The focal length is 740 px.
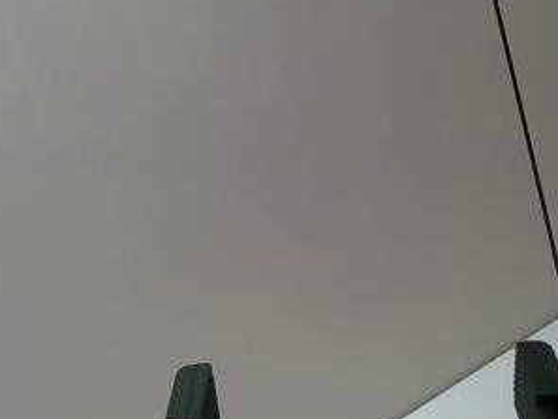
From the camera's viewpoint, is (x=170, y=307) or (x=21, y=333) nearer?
(x=21, y=333)

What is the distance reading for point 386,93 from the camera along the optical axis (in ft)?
1.674

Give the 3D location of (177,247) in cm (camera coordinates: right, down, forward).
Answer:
(-6.3, 2.3, 47.6)

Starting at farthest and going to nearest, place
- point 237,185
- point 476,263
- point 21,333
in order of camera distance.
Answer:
1. point 476,263
2. point 237,185
3. point 21,333

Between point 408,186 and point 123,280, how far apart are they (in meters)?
0.210

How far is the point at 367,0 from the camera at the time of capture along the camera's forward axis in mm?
488

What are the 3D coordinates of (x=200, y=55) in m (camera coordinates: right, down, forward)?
(-0.048, -0.095, 0.452)

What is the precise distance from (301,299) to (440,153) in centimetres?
14.7

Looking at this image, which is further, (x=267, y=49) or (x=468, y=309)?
(x=468, y=309)

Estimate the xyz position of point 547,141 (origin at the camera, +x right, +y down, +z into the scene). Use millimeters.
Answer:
(216, -54, 579)

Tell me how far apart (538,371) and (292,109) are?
33.4 cm

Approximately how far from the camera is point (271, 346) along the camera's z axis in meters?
0.519

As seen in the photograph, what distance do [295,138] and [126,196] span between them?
0.115 metres

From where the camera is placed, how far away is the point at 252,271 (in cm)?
50.1

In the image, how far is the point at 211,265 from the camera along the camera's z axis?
488mm

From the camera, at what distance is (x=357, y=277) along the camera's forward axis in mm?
535

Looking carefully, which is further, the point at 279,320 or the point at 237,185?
the point at 279,320

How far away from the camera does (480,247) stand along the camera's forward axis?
0.574 metres

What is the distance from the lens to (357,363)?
0.551 metres

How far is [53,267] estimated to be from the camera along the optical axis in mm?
447

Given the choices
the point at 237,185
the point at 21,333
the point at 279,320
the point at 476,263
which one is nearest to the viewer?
the point at 21,333

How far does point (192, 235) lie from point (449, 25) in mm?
235

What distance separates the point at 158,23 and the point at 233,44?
0.049 metres
